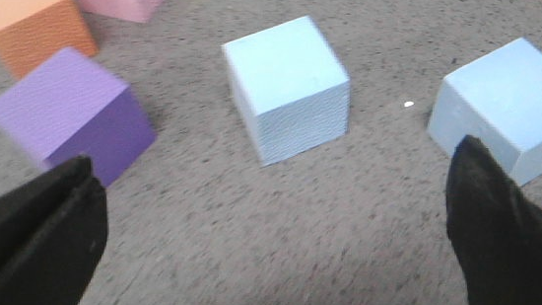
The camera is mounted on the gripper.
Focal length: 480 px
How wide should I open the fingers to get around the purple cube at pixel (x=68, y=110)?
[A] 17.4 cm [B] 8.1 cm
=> B
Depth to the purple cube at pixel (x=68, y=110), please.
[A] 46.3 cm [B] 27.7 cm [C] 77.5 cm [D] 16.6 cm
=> B
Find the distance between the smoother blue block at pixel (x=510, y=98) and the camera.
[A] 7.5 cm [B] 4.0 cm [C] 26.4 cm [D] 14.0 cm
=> C
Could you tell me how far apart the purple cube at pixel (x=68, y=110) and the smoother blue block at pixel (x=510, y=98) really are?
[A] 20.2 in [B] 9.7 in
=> B
